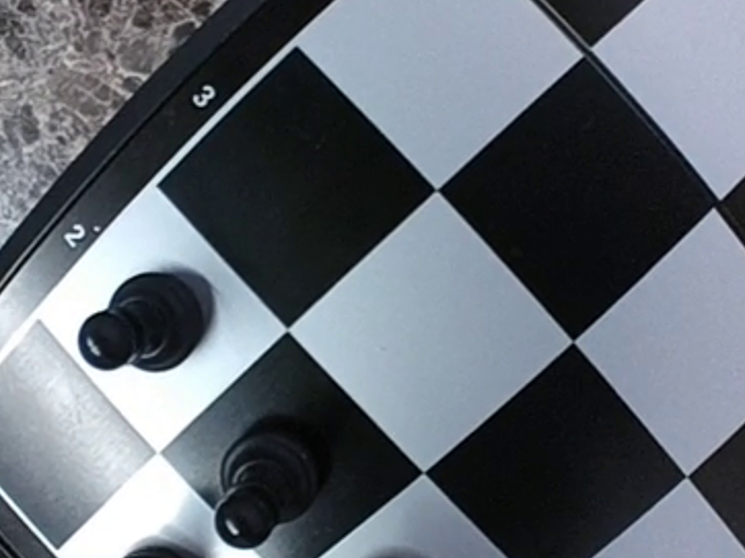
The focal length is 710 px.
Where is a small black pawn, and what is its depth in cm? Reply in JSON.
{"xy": [149, 330], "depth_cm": 10.1}
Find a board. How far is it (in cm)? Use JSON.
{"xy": [593, 182], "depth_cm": 10.3}
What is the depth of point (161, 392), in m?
0.113
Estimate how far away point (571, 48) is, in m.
0.101
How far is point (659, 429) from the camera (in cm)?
10.7
